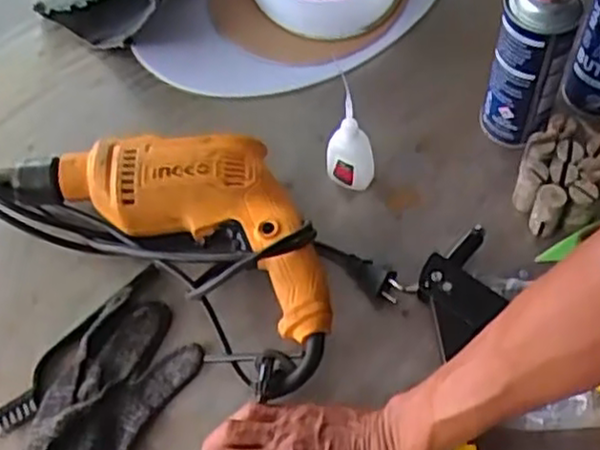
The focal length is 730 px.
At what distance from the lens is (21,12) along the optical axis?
30.85 inches

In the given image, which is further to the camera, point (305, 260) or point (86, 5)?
point (86, 5)

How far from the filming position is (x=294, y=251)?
1.945ft

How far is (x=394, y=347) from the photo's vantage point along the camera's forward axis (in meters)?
0.609

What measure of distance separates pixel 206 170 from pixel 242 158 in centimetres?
3.3

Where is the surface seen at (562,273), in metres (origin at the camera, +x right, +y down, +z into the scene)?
(0.148, 0.028, 0.397)

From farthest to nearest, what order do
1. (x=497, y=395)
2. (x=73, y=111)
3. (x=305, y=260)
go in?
1. (x=73, y=111)
2. (x=305, y=260)
3. (x=497, y=395)

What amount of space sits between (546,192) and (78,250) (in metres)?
0.398

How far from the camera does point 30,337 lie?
2.035 feet

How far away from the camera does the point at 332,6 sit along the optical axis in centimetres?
72.0

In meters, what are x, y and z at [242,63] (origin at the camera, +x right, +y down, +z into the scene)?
(-0.058, -0.167, 0.757)

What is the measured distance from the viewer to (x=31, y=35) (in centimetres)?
78.0

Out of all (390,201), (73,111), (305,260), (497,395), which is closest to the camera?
(497,395)

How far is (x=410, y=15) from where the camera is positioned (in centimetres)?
76.0

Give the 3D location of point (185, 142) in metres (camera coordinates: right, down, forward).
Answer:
(-0.095, -0.071, 0.639)

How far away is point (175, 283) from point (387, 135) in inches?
9.29

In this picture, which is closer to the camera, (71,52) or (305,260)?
(305,260)

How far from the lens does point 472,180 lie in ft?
2.221

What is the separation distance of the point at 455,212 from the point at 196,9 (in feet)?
1.148

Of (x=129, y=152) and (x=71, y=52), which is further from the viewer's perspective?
(x=71, y=52)

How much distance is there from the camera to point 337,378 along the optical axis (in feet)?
1.984

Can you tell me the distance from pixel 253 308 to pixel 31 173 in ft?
0.712

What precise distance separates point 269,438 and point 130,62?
0.427 m
